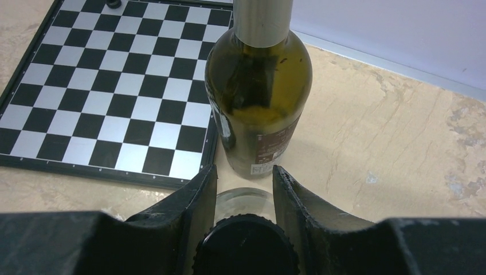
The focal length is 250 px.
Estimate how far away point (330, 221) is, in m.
0.071
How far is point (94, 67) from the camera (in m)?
0.366
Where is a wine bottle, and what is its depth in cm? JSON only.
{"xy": [258, 65], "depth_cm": 13.7}
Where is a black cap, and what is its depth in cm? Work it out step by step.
Location: (245, 247)
Endpoints: (199, 244), (290, 244)
Apparent size = 290 - 199 = 91 px
Actual size ≈ 2.9 cm
Distance from the camera = focal length * actual size / apparent size = 250 * 2.9 / 91 = 8.0 cm
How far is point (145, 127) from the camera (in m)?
0.332
